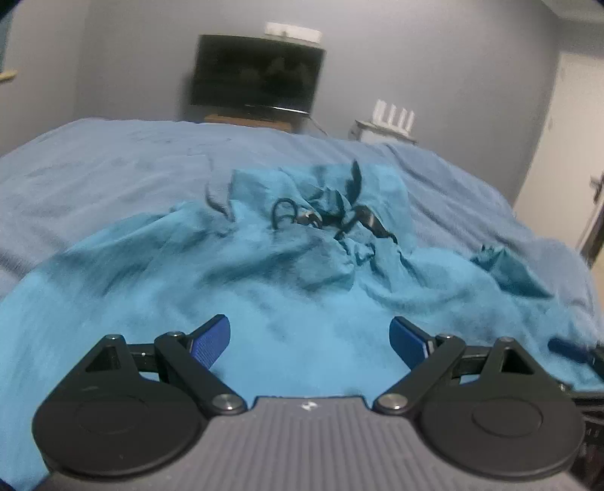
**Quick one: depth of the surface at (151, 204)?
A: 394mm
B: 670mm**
A: 394mm

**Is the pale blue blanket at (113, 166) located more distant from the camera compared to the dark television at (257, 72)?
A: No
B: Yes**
A: No

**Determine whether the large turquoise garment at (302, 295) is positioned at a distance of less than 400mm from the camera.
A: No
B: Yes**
B: Yes

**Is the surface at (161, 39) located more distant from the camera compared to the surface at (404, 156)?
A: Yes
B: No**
A: Yes

